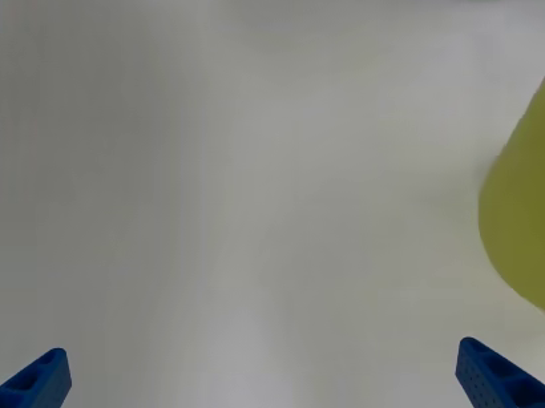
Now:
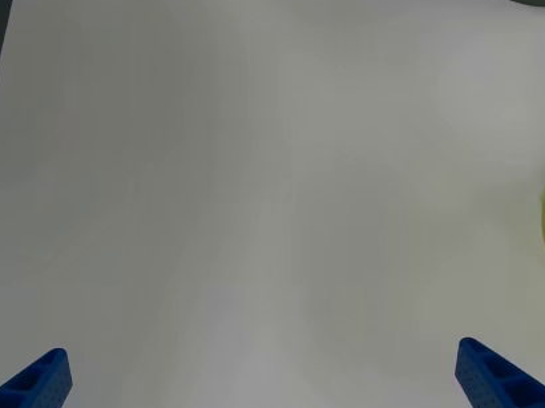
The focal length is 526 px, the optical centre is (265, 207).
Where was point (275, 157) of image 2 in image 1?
[232, 178]
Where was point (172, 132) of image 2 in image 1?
[138, 165]
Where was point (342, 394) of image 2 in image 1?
[301, 386]
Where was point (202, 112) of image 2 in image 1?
[163, 142]
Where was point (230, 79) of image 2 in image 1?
[187, 106]
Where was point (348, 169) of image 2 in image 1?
[299, 182]
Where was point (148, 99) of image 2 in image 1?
[113, 135]
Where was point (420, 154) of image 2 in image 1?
[365, 161]
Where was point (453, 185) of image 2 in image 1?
[396, 187]
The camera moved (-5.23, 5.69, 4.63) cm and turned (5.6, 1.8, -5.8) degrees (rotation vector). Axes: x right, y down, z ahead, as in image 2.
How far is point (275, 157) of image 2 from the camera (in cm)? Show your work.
Same point in image 1: (232, 178)
Lens distortion: small
Corrected for the turn = (232, 178) rotated by (-5.6, -1.8, 5.8) degrees = (216, 225)
Shift in y = 225 - 157 = 68 px
Pixels from centre = 225 - 207 = 18 px
Depth = (focal length × move down - pixels from centre × move ahead) / shift = (526 × 5.69 - 18 × 4.63) / 68 = (2992.94 - 83.34) / 68 = 2909.6 / 68 = 42.8 cm
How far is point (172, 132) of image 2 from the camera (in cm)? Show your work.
Same point in image 1: (138, 165)
Lens distortion: small
Corrected for the turn = (138, 165) rotated by (-5.6, -1.8, 5.8) degrees = (123, 203)
Shift in y = 203 - 132 = 71 px
Pixels from centre = 203 - 207 = -4 px
Depth = (focal length × move down - pixels from centre × move ahead) / shift = (526 × 5.69 - (-4) × 4.63) / 71 = (2992.94 - (-18.52)) / 71 = 3011.46 / 71 = 42.4 cm
